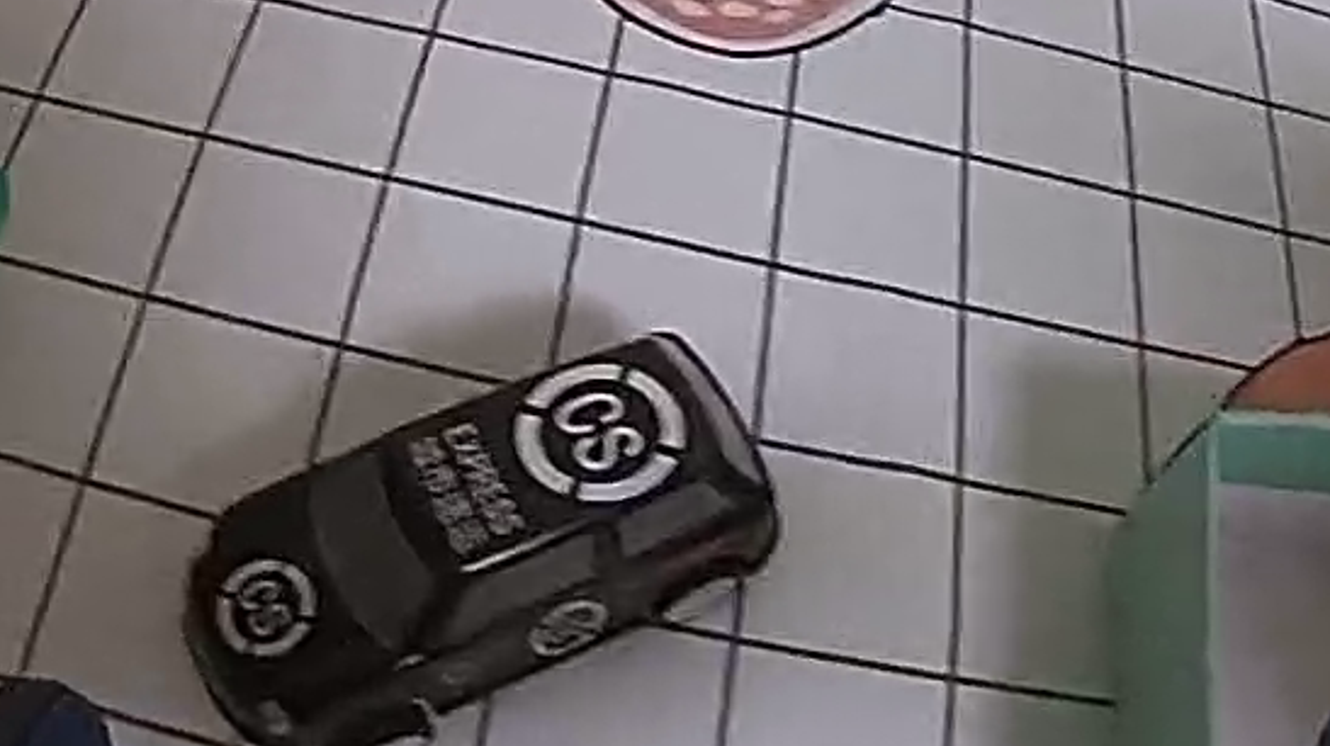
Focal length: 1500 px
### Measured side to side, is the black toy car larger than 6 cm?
No.

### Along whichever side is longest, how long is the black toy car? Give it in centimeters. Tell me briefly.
Maybe 7.0 cm.

